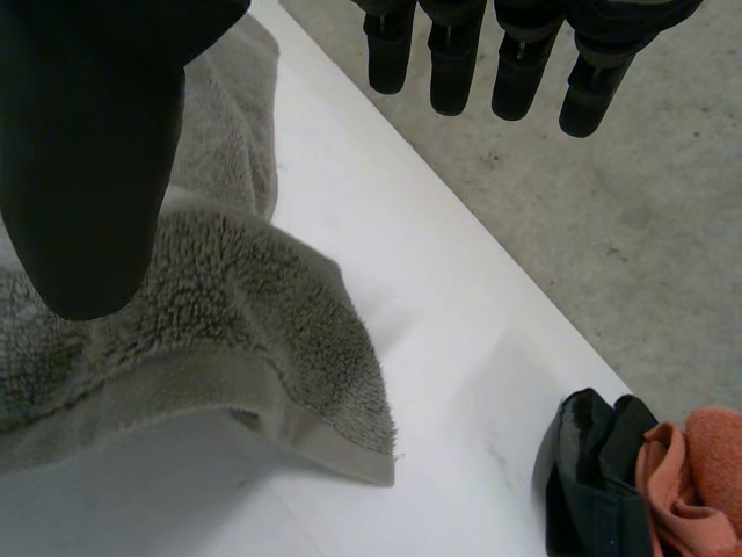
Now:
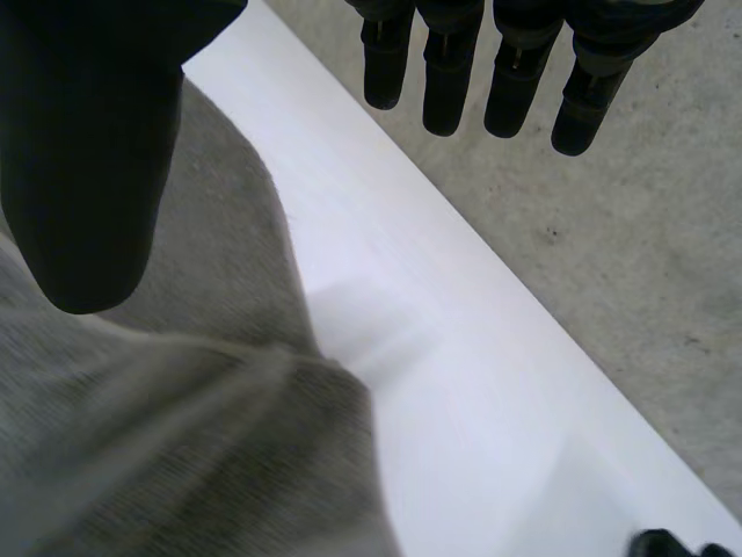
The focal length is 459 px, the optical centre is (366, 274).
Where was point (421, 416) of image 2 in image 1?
[382, 289]
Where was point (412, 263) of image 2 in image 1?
[366, 172]
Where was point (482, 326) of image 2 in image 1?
[432, 232]
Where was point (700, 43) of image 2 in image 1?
out of view
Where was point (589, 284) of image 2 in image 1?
[526, 205]
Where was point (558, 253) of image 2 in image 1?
[498, 176]
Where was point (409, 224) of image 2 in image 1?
[362, 141]
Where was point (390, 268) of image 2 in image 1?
[346, 172]
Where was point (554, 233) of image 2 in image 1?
[495, 158]
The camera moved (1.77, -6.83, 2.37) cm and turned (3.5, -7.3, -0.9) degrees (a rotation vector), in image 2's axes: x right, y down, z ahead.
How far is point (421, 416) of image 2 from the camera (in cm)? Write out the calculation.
Same point in image 1: (382, 289)
Lens distortion: small
With the camera's turn undone = (382, 289) rotated by (-3.5, 7.3, 0.9) degrees = (441, 318)
Parallax in y = 318 - 416 = -98 px
Pixels from centre = 318 - 274 = 44 px
Depth = (focal length * move down - pixels from centre * move ahead) / parallax = (459 * (-6.83) - 44 * 2.37) / (-98) = (-3134.97 - 104.28) / (-98) = -3239.25 / (-98) = 33.1 cm
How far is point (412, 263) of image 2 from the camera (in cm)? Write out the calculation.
Same point in image 1: (366, 172)
Lens distortion: small
With the camera's turn undone = (366, 172) rotated by (-3.5, 7.3, 0.9) degrees = (426, 201)
Parallax in y = 201 - 263 = -62 px
Pixels from centre = 201 - 274 = -73 px
Depth = (focal length * move down - pixels from centre * move ahead) / parallax = (459 * (-6.83) - (-73) * 2.37) / (-62) = (-3134.97 - (-173.01)) / (-62) = -2961.96 / (-62) = 47.8 cm
